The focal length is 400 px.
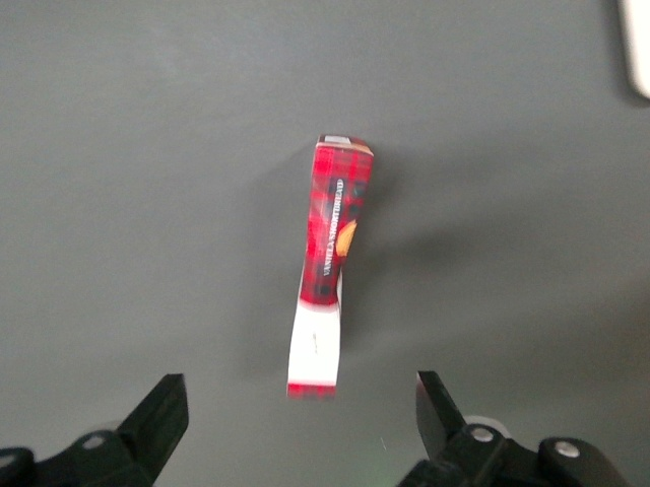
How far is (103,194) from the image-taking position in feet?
1.21

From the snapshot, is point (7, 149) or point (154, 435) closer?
point (154, 435)

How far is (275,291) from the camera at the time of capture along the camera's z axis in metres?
0.41

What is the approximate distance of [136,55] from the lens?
33.1 centimetres

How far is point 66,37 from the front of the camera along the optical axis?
1.068 feet

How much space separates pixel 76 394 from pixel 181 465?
152 millimetres

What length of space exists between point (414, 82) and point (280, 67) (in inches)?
4.63

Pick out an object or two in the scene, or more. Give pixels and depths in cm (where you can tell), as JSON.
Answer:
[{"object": "box", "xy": [331, 258], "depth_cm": 30.0}, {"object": "tray", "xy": [640, 50]}]

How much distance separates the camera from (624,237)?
1.315ft

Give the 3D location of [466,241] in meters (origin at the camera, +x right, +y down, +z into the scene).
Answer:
(0.140, -0.007, 0.397)

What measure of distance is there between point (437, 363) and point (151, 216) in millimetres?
341

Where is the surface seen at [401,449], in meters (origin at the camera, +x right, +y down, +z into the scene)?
(0.092, 0.250, 0.487)

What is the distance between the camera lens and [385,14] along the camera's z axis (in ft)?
1.07

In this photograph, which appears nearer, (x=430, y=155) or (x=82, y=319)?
(x=430, y=155)

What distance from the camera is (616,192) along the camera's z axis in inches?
15.12

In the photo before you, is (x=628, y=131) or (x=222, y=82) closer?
(x=222, y=82)

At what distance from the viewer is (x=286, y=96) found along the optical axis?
1.135ft

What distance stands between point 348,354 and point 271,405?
0.11 meters
